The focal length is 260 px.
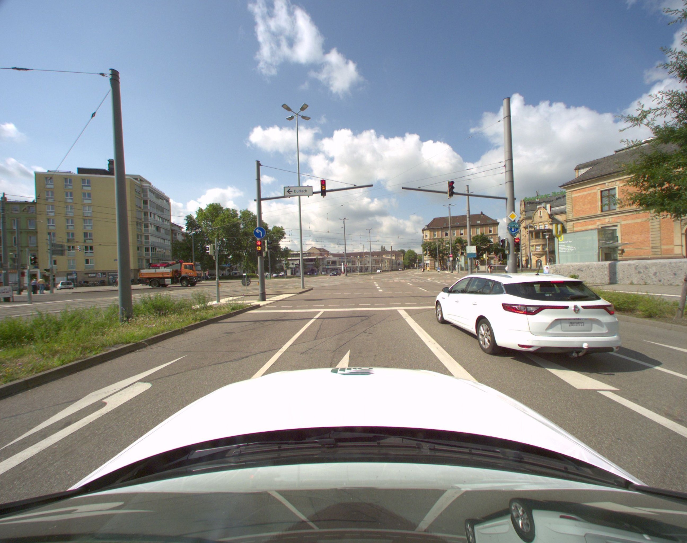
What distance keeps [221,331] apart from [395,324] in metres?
4.56

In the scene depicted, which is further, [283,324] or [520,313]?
[283,324]

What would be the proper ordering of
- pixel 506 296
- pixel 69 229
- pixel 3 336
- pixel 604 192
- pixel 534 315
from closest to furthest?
1. pixel 534 315
2. pixel 506 296
3. pixel 3 336
4. pixel 604 192
5. pixel 69 229

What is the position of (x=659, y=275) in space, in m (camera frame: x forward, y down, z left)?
(14.05, 0.31, -17.03)

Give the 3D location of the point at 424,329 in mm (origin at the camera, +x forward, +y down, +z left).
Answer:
(6574, 1510, -1939)

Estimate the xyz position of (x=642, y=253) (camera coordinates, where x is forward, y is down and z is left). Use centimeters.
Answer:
(2656, -163, -3038)

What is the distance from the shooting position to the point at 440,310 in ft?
24.2

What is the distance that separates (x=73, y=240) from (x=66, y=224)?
3616mm

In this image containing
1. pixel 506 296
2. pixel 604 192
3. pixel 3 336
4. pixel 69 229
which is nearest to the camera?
pixel 506 296

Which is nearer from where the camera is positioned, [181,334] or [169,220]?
[181,334]

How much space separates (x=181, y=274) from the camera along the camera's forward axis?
35.9 m

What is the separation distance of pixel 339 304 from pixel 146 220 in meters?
67.4

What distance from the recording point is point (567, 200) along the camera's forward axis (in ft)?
105

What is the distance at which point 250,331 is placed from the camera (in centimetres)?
652

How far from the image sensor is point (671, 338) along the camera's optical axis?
214 inches

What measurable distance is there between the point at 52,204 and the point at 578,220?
294 feet

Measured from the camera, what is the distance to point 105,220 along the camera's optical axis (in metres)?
53.5

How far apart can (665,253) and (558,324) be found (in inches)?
1356

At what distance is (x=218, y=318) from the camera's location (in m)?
8.15

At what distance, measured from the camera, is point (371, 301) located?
1257 centimetres

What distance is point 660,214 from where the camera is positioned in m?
6.55

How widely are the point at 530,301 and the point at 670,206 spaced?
231 inches

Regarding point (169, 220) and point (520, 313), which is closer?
point (520, 313)
